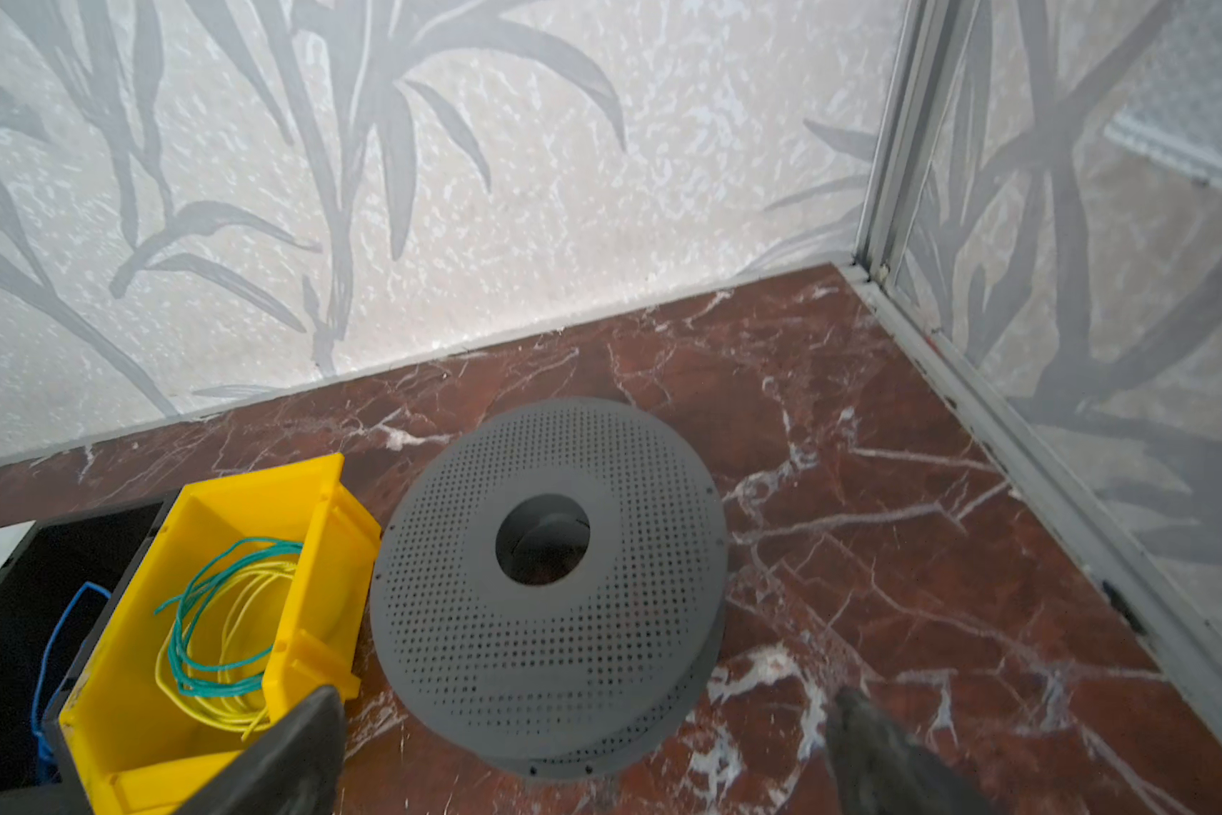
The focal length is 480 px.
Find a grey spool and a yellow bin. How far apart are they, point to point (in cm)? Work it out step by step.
Grey spool: at (548, 645), depth ≈ 23.5 cm
Yellow bin: at (133, 772), depth ≈ 25.2 cm
Gap in the image plane ≈ 23.0 cm
Depth gap = 25.2 - 23.5 = 1.7 cm
Straight-line distance = √(gap in the image plane² + depth gap²) = √(23.0² + 1.7²) = 23.1 cm
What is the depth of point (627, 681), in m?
0.22
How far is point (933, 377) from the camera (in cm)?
36.9
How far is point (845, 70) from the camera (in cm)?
40.2
